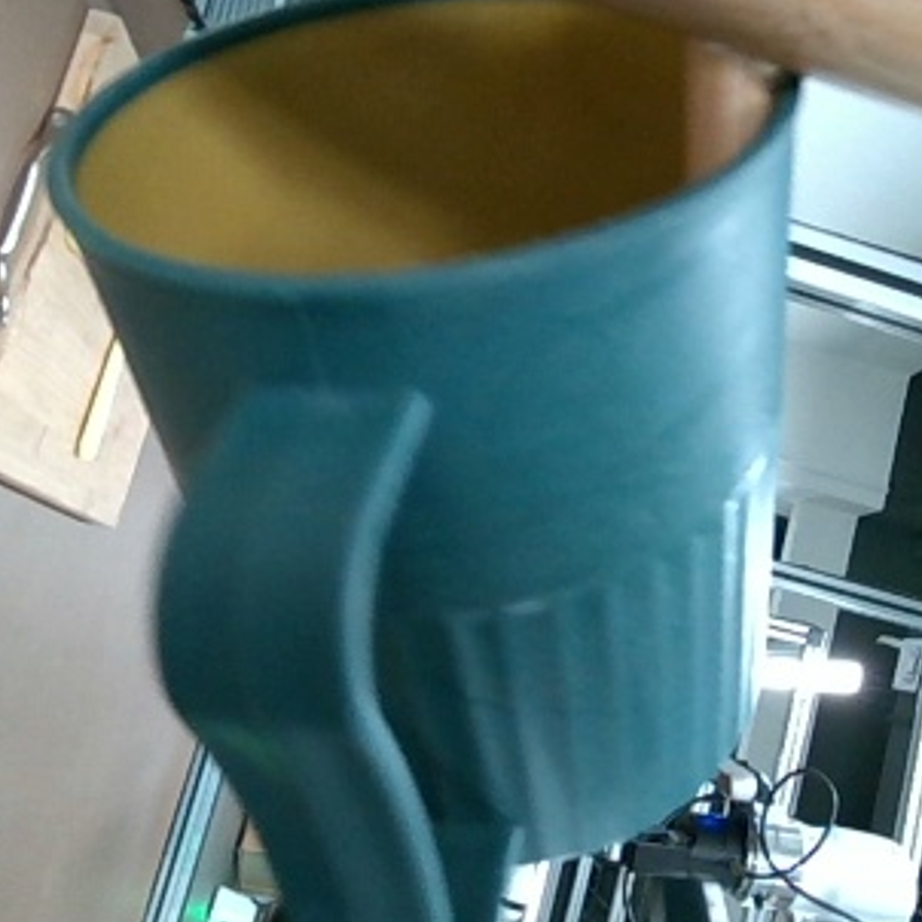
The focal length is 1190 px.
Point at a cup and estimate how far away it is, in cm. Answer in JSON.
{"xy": [447, 312], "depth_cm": 10.2}
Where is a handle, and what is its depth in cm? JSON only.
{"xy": [297, 486], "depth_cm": 10.3}
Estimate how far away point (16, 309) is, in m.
0.588
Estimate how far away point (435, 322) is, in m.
0.103
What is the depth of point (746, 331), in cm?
11.8
